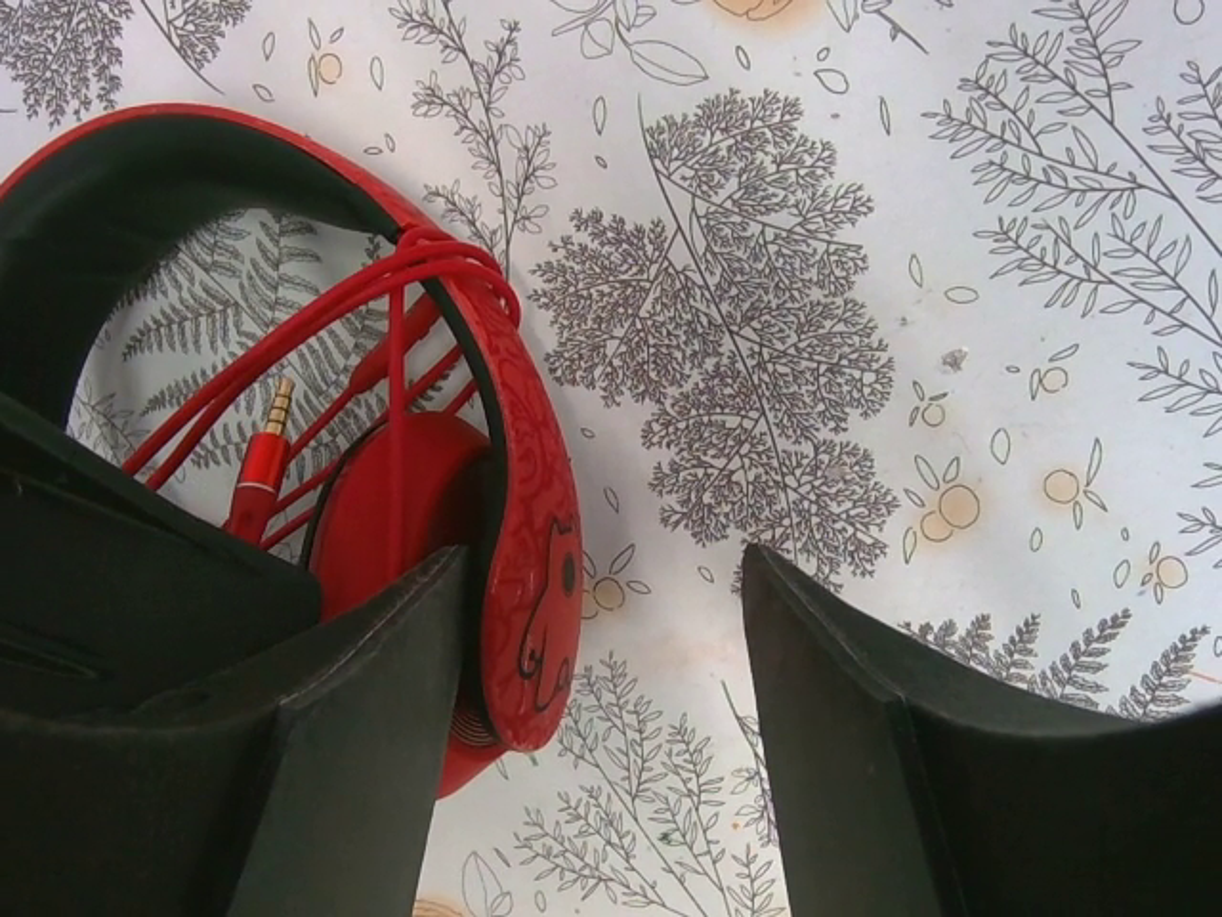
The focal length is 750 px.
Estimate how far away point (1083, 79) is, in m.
0.167
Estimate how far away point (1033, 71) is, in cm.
16.8
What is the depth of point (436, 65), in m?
0.196
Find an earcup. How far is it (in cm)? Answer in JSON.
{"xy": [443, 514], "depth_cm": 14.9}
